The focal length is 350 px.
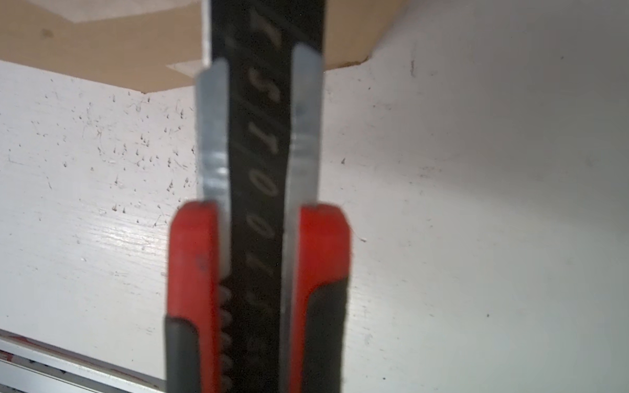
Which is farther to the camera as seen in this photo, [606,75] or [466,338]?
[466,338]

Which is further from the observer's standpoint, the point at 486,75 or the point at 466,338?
the point at 466,338

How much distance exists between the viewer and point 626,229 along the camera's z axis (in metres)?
0.225

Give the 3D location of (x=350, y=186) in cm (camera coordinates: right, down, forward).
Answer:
(2.0, -0.4, 21.9)

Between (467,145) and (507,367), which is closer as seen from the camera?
(467,145)

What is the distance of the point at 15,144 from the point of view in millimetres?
211

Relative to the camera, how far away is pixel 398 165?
0.217m

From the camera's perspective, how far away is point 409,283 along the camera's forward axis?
228 mm

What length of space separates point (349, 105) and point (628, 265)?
0.584 ft

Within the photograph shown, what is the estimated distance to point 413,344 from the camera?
23.5 centimetres

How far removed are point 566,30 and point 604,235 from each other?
10.6 cm

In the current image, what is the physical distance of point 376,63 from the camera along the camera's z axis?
0.209 meters

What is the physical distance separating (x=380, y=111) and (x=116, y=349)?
237 mm

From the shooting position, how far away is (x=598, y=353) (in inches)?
9.29

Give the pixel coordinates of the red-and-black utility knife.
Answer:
(256, 251)

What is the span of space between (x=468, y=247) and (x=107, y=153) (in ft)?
0.757

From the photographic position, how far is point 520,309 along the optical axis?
9.11 inches

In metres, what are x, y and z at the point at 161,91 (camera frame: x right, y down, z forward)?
(-0.093, -0.059, 0.205)
